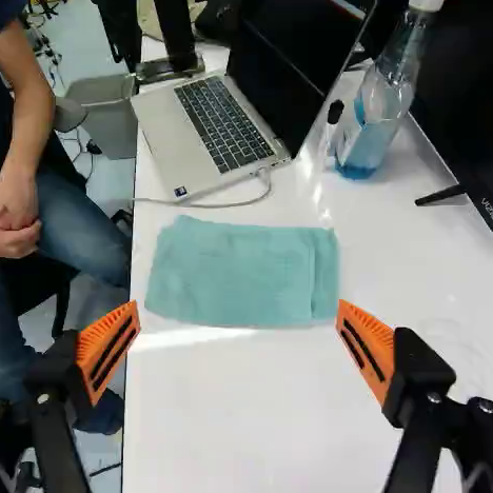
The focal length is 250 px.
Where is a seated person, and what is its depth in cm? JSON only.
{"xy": [14, 213], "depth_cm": 52.6}
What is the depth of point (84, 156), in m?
1.60
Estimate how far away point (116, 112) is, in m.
1.28
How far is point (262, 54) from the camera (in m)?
0.45
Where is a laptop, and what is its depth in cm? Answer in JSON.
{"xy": [219, 125], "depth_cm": 47.2}
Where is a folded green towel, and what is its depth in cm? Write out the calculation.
Pixel: (241, 271)
Endpoints: (152, 266), (339, 283)
Size in the image = sqrt((339 - 152)^2 + (283 - 266)^2) = 188 px
Actual size ≈ 23.9 cm
Distance from the camera = focal length * actual size / size in the image = 250 * 23.9 / 188 = 31.8 cm
